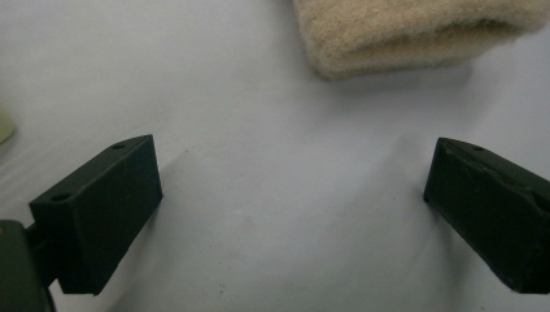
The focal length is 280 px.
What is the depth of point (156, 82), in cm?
11.5
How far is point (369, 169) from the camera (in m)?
0.102
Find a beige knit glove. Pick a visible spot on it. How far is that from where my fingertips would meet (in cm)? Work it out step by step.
Where the fingertips would meet: pixel (300, 161), depth ≈ 11.2 cm
Beige knit glove: pixel (367, 35), depth ≈ 9.3 cm
Ahead = object depth − fingertip depth = 9.3 − 11.2 = -1.9 cm
Right of the fingertips ≈ 2.1 cm
Down from the fingertips ≈ -4.2 cm
Distance = √(ahead² + right² + down²) = √((-1.9)² + 2.1² + (-4.2)²) = 5.1 cm
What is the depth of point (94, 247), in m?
0.060
